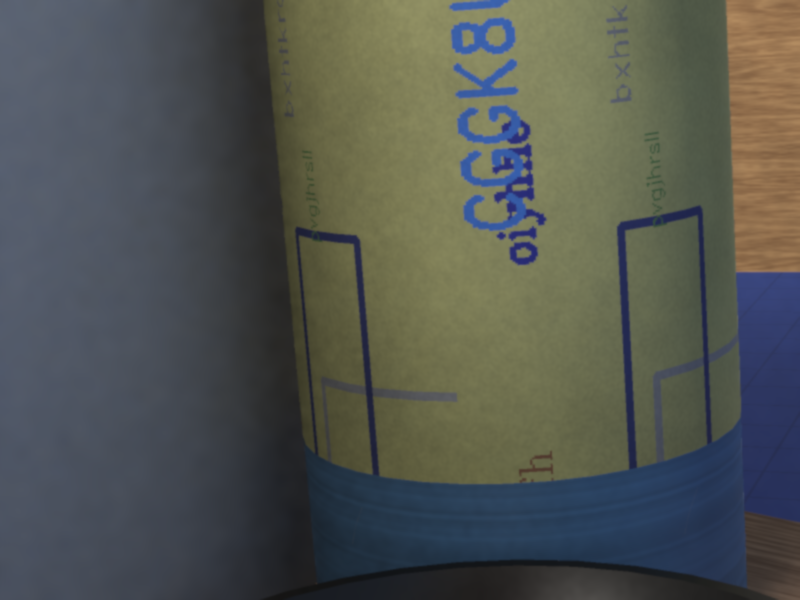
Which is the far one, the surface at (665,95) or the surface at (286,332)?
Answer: The surface at (286,332)
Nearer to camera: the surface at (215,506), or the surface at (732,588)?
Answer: The surface at (732,588)
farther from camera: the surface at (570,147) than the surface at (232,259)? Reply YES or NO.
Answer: NO
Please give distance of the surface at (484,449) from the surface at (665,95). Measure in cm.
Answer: ~7 centimeters
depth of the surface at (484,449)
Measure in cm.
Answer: ~29 centimeters
